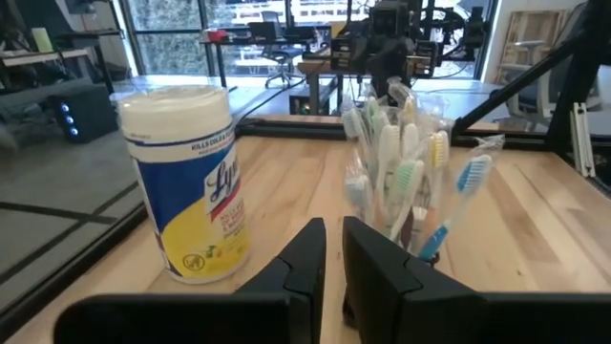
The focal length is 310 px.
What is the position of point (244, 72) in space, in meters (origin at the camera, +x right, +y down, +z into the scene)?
(-0.927, -1.519, 4.566)

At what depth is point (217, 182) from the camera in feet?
1.038

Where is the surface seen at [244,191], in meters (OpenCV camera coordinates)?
(-0.112, 0.030, 0.555)

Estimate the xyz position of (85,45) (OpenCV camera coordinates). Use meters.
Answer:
(-2.666, -1.553, 3.669)

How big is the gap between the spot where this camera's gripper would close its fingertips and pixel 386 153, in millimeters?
160

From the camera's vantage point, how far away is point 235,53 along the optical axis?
4493 millimetres

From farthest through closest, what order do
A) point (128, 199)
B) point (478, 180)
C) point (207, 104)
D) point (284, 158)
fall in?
point (128, 199) > point (284, 158) > point (207, 104) > point (478, 180)

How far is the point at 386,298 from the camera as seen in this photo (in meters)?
0.064

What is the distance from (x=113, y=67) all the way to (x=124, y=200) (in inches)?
127.74

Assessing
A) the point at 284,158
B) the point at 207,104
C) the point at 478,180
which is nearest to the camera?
the point at 478,180

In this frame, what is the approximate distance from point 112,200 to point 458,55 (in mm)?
2476

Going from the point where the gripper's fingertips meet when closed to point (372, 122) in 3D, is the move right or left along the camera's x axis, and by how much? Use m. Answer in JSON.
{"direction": "right", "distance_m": 0.052}

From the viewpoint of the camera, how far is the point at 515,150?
0.676 meters

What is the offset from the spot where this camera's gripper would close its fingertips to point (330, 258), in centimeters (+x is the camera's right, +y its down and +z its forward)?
(2.0, 8.8, 28.9)

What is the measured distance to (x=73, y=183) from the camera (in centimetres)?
240.7

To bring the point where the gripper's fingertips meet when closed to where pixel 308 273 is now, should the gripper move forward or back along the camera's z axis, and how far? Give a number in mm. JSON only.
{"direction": "back", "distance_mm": 44}

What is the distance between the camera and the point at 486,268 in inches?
14.65

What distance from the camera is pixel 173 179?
0.973 feet

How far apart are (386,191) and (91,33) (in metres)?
4.754

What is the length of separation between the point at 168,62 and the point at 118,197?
356.1cm

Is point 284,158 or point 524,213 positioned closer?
point 524,213

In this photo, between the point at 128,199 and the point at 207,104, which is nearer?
the point at 207,104

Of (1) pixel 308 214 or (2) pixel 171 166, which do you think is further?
(1) pixel 308 214

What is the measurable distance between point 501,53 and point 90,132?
5.006 meters

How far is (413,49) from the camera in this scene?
0.495 meters

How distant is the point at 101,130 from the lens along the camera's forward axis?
3.348 m

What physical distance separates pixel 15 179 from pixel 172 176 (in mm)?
3197
